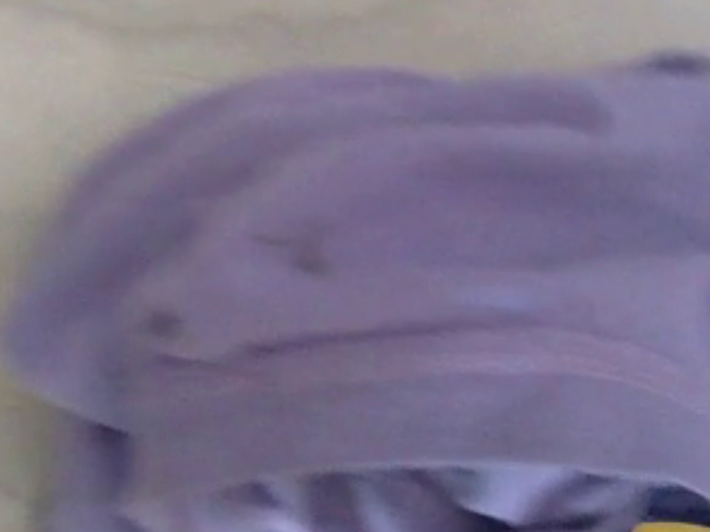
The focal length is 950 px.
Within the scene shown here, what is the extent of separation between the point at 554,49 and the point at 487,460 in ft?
0.52

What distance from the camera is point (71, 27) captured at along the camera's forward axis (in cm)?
23.1

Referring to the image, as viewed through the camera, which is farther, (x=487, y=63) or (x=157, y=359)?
(x=487, y=63)

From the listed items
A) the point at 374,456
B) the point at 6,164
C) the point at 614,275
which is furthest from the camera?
the point at 6,164

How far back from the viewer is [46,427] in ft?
0.76

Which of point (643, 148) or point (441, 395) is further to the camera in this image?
point (643, 148)

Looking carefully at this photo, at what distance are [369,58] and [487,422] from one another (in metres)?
0.13

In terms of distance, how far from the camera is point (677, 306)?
189mm

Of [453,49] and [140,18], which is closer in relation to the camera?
[140,18]

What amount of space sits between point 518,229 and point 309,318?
4.8 centimetres

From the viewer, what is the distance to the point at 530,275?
0.600ft

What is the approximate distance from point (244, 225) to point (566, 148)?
6.9 cm

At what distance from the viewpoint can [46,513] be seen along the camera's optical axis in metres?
0.23

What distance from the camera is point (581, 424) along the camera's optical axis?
0.17 metres

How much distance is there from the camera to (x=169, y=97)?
241 mm

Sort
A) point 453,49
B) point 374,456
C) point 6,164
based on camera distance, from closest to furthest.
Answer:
point 374,456, point 6,164, point 453,49

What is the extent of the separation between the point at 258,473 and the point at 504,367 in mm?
47

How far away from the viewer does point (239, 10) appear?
0.25 m

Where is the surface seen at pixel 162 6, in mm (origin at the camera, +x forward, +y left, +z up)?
(240, 50, 68)

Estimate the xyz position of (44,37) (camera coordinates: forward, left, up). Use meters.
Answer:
(0.229, 0.078, 0.057)

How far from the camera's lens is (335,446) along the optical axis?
0.545 feet

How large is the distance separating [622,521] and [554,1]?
16.0 centimetres

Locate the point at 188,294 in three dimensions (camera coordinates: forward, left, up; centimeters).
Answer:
(17.5, 3.1, -0.5)
